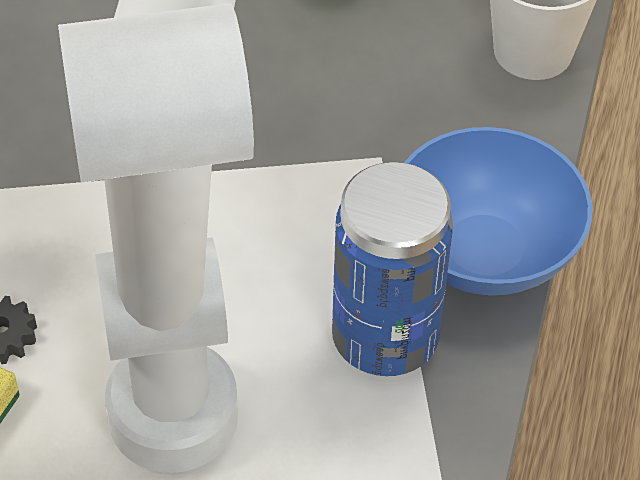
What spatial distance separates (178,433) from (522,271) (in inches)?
10.50

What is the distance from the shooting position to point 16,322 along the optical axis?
1.098 m

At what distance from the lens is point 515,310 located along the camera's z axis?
1.124 metres

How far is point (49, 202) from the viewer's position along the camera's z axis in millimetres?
1174

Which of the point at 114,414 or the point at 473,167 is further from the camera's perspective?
the point at 473,167

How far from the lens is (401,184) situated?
1007 mm

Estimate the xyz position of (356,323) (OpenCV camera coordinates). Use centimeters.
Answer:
(2.3, 5.2, 104.9)

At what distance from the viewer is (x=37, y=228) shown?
1.160m

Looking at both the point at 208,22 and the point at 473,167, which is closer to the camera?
the point at 208,22

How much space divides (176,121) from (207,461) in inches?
17.69

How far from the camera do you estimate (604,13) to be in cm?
129.5

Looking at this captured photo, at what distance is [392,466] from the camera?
105.0cm

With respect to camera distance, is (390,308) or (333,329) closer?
(390,308)

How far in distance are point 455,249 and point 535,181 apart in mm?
73

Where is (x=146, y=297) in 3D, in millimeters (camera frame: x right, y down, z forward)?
(-89, 30, 874)

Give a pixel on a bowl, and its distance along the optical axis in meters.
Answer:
(507, 207), 1.170 meters

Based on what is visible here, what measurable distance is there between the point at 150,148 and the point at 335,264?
0.409m

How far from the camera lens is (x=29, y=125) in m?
1.218
